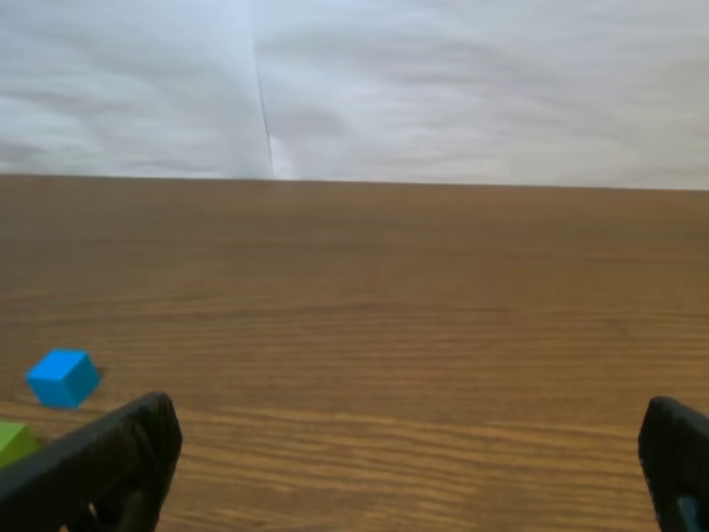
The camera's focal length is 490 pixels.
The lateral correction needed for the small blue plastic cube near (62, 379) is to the left.
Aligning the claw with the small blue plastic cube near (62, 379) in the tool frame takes 0.23 m to the left and 0.13 m down.
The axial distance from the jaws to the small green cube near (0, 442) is 0.11 m.
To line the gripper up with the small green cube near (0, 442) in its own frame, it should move 0.23 m to the left and 0.13 m down.
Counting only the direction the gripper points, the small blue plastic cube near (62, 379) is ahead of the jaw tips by 0.16 m.
